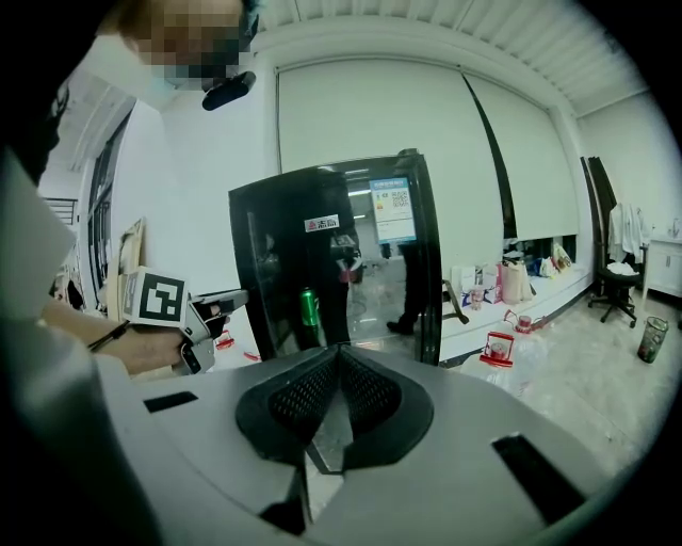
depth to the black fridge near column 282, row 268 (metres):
0.292
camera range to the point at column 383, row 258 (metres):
0.285
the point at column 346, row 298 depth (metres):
0.304
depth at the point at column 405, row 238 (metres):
0.275
